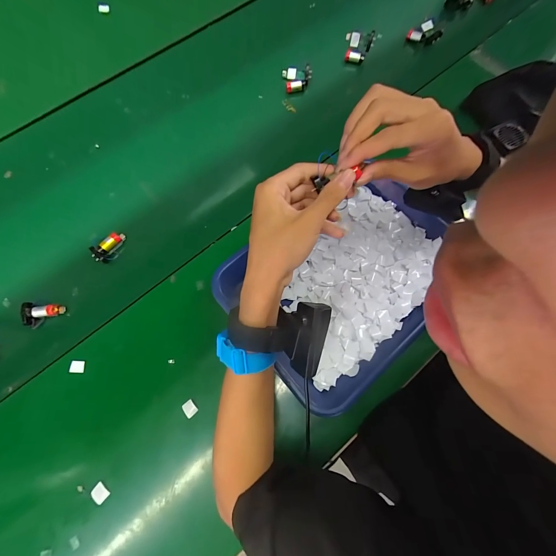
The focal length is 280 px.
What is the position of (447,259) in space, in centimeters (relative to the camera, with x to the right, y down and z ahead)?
(4.4, -0.5, 7.1)

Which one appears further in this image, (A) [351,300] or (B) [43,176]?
(B) [43,176]

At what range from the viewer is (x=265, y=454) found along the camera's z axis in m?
0.27

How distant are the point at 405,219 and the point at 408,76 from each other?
39.5cm

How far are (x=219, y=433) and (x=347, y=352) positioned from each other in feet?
0.65

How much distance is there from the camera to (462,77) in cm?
63.1

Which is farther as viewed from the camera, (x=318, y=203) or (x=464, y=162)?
(x=464, y=162)

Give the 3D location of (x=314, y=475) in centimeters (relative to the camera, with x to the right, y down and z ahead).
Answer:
(3.6, 19.3, 27.0)

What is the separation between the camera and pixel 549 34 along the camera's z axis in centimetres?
68.1

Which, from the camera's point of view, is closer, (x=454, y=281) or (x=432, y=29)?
(x=454, y=281)

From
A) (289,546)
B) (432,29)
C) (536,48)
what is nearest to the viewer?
(289,546)

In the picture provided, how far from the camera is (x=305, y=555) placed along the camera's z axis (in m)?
0.19

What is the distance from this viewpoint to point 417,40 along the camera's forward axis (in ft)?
1.90

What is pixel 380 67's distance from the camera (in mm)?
586

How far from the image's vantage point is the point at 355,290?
1.337 ft

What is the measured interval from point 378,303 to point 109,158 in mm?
543

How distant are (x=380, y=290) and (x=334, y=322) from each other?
0.09m

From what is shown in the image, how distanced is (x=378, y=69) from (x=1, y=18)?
73.7 centimetres

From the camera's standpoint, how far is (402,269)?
417 mm

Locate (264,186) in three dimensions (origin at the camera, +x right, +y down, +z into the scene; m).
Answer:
(-0.012, -0.082, 0.248)

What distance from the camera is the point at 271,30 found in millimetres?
814

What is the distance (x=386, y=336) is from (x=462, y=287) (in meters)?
0.34

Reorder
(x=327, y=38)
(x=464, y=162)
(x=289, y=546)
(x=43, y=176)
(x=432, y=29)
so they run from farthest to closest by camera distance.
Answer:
(x=327, y=38) → (x=432, y=29) → (x=43, y=176) → (x=464, y=162) → (x=289, y=546)
